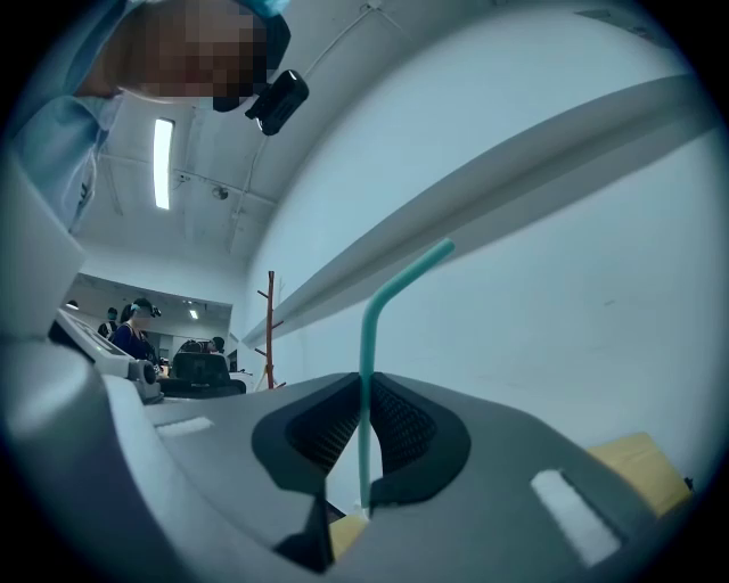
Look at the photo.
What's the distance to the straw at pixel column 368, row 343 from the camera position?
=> 104 mm
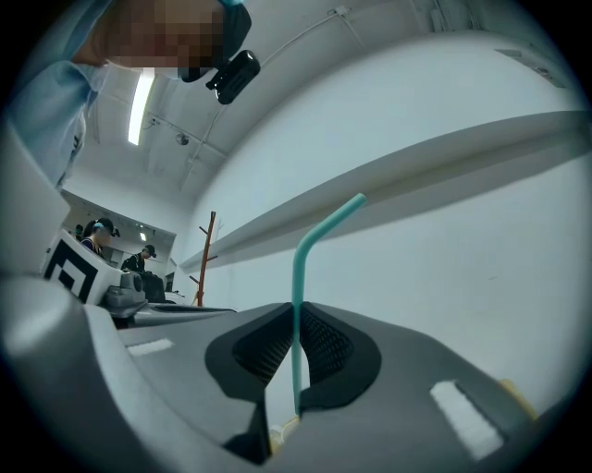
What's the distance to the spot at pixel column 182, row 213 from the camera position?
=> 2566 mm
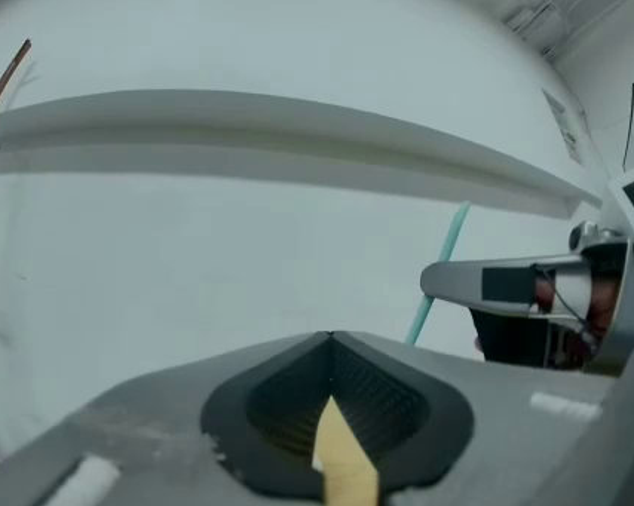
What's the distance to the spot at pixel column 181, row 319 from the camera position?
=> 502 mm
